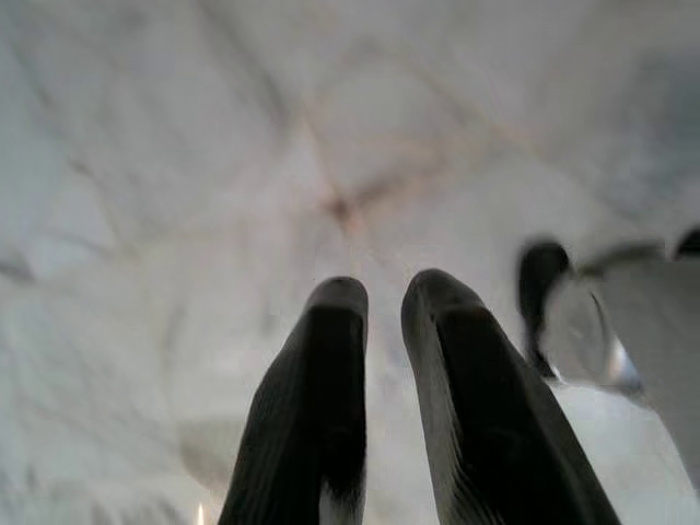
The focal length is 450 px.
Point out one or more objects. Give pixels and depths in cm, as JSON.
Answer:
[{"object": "pale marble floor", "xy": [165, 165], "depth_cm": 81.3}]

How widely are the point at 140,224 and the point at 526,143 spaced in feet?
2.225

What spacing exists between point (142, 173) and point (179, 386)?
402 mm

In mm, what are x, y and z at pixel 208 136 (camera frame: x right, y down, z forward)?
(-257, -223, 780)

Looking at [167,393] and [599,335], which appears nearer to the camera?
[599,335]

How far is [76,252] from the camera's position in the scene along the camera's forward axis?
858 mm

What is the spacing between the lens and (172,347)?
81.6 cm

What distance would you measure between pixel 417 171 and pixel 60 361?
0.788 m

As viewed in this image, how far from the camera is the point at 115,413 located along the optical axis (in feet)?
2.817

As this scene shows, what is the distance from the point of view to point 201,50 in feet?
2.593

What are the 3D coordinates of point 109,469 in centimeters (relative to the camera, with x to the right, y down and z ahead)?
(-48.3, 40.9, 87.3)

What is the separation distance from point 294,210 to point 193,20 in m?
0.419

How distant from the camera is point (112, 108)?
83.6 cm

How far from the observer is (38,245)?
87.4 centimetres

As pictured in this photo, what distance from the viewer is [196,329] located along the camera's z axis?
0.798m

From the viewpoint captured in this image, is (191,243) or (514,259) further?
(191,243)

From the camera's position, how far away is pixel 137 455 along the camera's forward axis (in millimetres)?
854

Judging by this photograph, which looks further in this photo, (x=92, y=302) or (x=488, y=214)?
(x=92, y=302)
